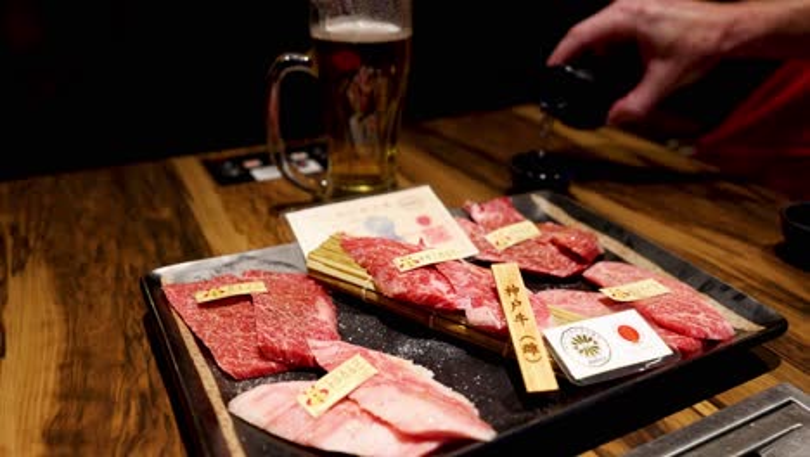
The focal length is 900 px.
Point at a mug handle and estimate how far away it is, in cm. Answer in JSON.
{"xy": [276, 130], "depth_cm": 75.5}
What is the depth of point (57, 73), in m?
1.108
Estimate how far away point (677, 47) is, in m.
0.851
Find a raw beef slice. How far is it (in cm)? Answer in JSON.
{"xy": [407, 395], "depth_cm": 52.9}
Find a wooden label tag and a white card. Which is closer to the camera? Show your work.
Wooden label tag: pixel (523, 329), depth: about 56.9 cm
White card: pixel (383, 220), depth: about 70.6 cm
Comparison: 56.9 < 70.6
Closer: wooden label tag
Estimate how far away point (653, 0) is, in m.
0.858
